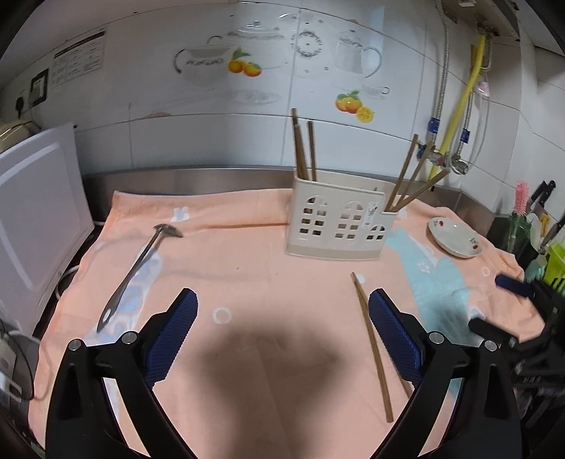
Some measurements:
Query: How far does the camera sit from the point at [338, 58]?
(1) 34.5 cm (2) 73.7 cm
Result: (1) 34.5 cm
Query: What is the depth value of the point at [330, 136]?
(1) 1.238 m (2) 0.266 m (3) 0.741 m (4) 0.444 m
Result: (4) 0.444 m
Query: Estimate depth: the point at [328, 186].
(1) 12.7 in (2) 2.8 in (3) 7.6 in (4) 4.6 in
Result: (1) 12.7 in
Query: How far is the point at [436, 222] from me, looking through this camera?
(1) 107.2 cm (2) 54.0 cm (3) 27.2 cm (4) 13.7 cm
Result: (2) 54.0 cm
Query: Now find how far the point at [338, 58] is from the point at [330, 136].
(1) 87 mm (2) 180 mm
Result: (2) 180 mm
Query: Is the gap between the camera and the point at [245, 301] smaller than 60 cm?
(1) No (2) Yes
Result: (2) Yes
